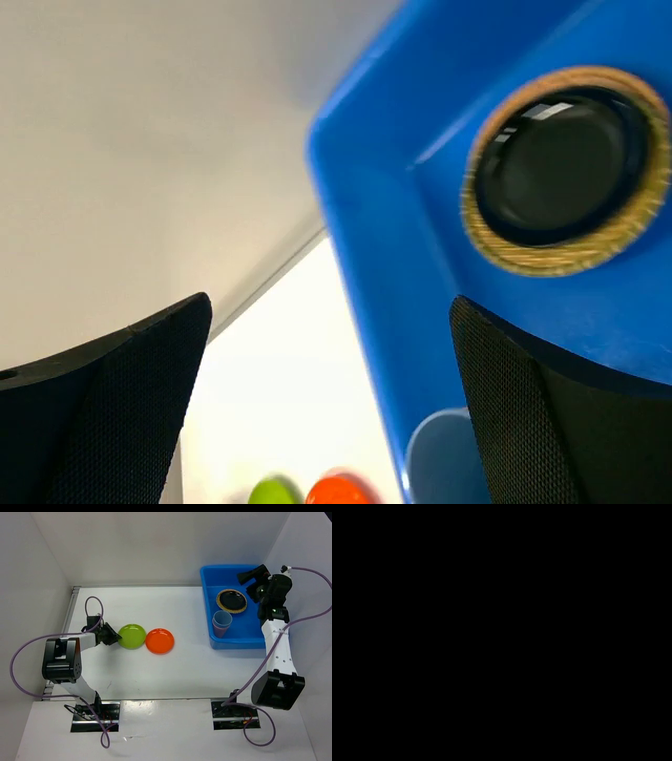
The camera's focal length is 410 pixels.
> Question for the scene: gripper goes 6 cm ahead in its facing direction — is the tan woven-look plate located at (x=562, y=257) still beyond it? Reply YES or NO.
YES.
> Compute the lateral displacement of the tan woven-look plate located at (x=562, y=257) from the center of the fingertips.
Right 18.4 cm.
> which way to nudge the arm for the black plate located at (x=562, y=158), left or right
Right.
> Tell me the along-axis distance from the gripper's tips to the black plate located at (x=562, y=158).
21.1 cm.
